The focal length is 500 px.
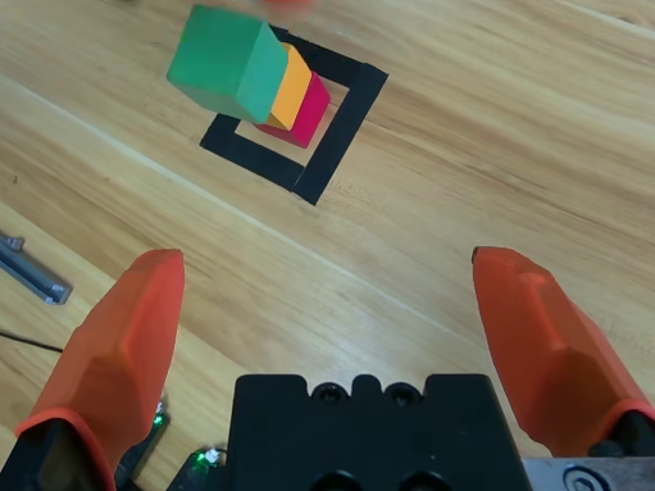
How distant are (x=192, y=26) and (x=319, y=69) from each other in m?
0.128

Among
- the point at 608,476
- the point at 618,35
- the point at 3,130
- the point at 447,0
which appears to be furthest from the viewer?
the point at 3,130

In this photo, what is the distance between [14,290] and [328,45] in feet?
1.014

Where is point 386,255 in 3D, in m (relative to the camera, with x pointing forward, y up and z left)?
(0.326, -0.007, -0.038)

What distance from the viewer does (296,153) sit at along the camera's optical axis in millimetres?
349

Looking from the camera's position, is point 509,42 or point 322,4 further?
point 322,4

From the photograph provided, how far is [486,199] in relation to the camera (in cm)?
31.6

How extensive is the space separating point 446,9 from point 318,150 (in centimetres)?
12.8

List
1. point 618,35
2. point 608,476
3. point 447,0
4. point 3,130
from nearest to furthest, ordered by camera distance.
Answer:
point 608,476 → point 618,35 → point 447,0 → point 3,130

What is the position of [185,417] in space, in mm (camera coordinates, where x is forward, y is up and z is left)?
(344, -118, 98)

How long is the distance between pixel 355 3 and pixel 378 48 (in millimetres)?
40

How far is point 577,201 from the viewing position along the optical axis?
304 mm

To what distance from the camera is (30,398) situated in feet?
1.226

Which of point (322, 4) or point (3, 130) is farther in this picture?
point (3, 130)

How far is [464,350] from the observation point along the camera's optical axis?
309 mm

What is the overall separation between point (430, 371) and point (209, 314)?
0.153 meters

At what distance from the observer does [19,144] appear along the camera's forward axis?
40.6cm

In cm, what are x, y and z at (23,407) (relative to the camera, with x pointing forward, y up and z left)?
(37.4, -12.3, 23.2)

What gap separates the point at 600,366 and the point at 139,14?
41.7cm

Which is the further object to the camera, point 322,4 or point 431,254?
point 322,4

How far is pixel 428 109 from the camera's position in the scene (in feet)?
1.087

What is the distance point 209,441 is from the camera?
33.7cm

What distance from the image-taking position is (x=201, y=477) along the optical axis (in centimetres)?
32.5
